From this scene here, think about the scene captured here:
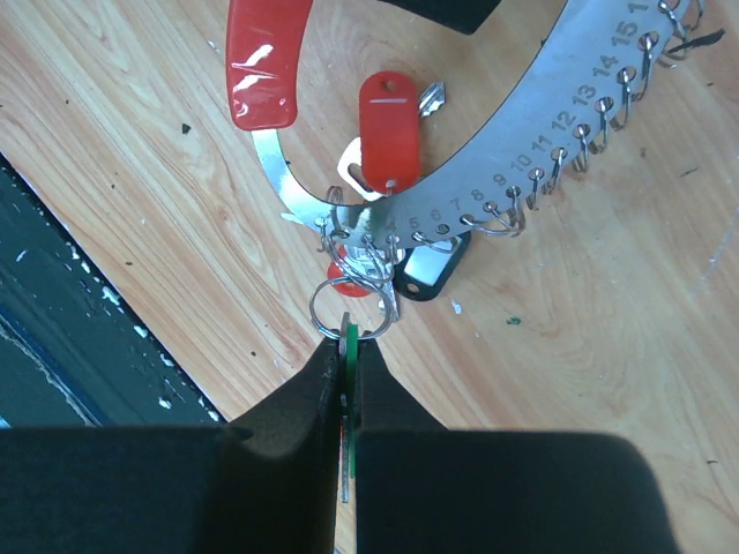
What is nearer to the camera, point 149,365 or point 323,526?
point 323,526

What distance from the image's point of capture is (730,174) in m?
0.181

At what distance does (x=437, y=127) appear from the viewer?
195 millimetres

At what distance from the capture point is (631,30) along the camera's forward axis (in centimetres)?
11.4

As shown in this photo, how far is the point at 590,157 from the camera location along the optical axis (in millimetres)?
188

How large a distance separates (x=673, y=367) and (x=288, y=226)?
177mm

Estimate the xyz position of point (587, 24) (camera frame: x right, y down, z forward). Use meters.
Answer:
(0.051, -0.060, 0.116)

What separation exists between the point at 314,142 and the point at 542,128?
0.338 ft

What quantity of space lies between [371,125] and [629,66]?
0.085m

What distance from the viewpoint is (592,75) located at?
0.121 metres

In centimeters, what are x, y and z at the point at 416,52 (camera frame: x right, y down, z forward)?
(1.8, -8.5, 18.7)

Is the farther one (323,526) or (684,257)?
(684,257)

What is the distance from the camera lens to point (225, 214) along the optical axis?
224 mm

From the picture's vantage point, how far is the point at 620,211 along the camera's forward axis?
0.632ft

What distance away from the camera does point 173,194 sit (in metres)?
0.225

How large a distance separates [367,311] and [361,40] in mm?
112

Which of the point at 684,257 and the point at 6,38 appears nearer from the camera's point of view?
the point at 684,257

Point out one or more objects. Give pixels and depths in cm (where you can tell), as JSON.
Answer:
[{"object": "green-headed key", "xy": [350, 359], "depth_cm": 11.5}, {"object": "red tag", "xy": [389, 127], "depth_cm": 17.6}, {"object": "small split ring", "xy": [350, 309]}, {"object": "red sleeve", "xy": [266, 57]}, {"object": "keyring", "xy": [535, 115]}, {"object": "black tag", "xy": [430, 267], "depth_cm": 20.5}]
